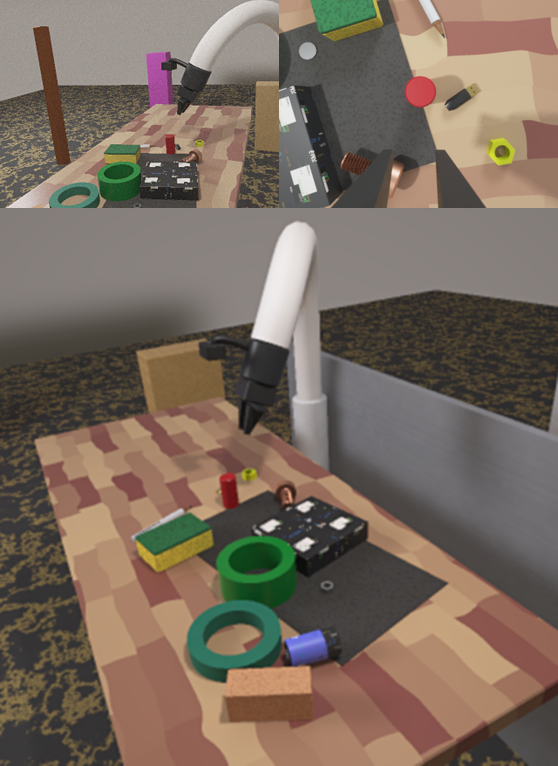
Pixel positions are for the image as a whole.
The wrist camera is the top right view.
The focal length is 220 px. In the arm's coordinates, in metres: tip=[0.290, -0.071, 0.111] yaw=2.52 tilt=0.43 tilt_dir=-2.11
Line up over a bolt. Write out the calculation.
Bolt: pixel (362, 164)
Going straight down, the gripper lands at: (423, 125)
Offset right in the picture ≈ -0.065 m
Offset up in the picture ≈ -0.039 m
Picture right, in the arm's axes = (cos(yaw), sin(yaw)) = (cos(2.52), sin(2.52)) = (-0.813, 0.582)
Picture up, in the arm's axes = (-sin(yaw), cos(yaw)) = (-0.582, -0.813)
Move = offset right × picture right + offset up × picture up = -0.065 × (-0.813, 0.582) + (-0.039) × (-0.582, -0.813) = (0.076, -0.006) m
Target = tip + move = (0.290, -0.071) + (0.076, -0.006) = (0.366, -0.077) m
Length of the move = √(0.076² + (-0.006)²) = 0.076 m
Already lined up (within 0.02 m)? 0.076 ≥ 0.02, so no
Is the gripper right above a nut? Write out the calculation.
Nut: pixel (507, 155)
Going straight down, the gripper lands at: (423, 125)
Offset right in the picture ≈ 0.096 m
Offset up in the picture ≈ -0.032 m
Picture right, in the arm's axes = (cos(yaw), sin(yaw)) = (cos(2.52), sin(2.52)) = (-0.813, 0.582)
Picture up, in the arm's axes = (-sin(yaw), cos(yaw)) = (-0.582, -0.813)
Move = offset right × picture right + offset up × picture up = 0.096 × (-0.813, 0.582) + (-0.032) × (-0.582, -0.813) = (-0.059, 0.082) m
Target = tip + move = (0.290, -0.071) + (-0.059, 0.082) = (0.231, 0.011) m
Length of the move = √((-0.059)² + 0.082²) = 0.101 m
Lined up (within 0.02 m)? 0.101 ≥ 0.02, so no
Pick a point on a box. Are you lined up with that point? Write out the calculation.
Box: pixel (291, 152)
Going straight down, the gripper lands at: (423, 125)
Offset right in the picture ≈ -0.139 m
Offset up in the picture ≈ -0.026 m
Picture right, in the arm's axes = (cos(yaw), sin(yaw)) = (cos(2.52), sin(2.52)) = (-0.813, 0.582)
Picture up, in the arm's axes = (-sin(yaw), cos(yaw)) = (-0.582, -0.813)
Move = offset right × picture right + offset up × picture up = -0.139 × (-0.813, 0.582) + (-0.026) × (-0.582, -0.813) = (0.128, -0.060) m
Target = tip + move = (0.290, -0.071) + (0.128, -0.060) = (0.418, -0.131) m
Length of the move = √(0.128² + (-0.060)²) = 0.141 m
Lined up (within 0.02 m)? 0.141 ≥ 0.02, so no
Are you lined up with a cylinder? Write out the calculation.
Cylinder: pixel (420, 91)
Going straight down, the gripper lands at: (423, 125)
Offset right in the picture ≈ -0.001 m
Offset up in the picture ≈ 0.039 m
Picture right, in the arm's axes = (cos(yaw), sin(yaw)) = (cos(2.52), sin(2.52)) = (-0.813, 0.582)
Picture up, in the arm's axes = (-sin(yaw), cos(yaw)) = (-0.582, -0.813)
Move = offset right × picture right + offset up × picture up = -0.001 × (-0.813, 0.582) + 0.039 × (-0.582, -0.813) = (-0.022, -0.032) m
Target = tip + move = (0.290, -0.071) + (-0.022, -0.032) = (0.268, -0.103) m
Length of the move = √((-0.022)² + (-0.032)²) = 0.039 m
Lined up (within 0.02 m)? 0.039 ≥ 0.02, so no
